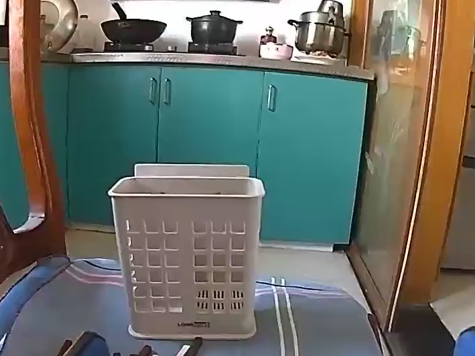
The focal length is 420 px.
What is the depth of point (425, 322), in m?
1.290
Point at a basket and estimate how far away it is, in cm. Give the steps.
Pixel: (187, 224)
Edge pixels: (118, 252), (256, 252)
Apparent size = 256 - 118 = 138 px
True size ~ 13.2 cm
Depth = focal length * true size / apparent size = 420 * 13.2 / 138 = 40.2 cm
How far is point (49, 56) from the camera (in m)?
1.331
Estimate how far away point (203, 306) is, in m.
0.399
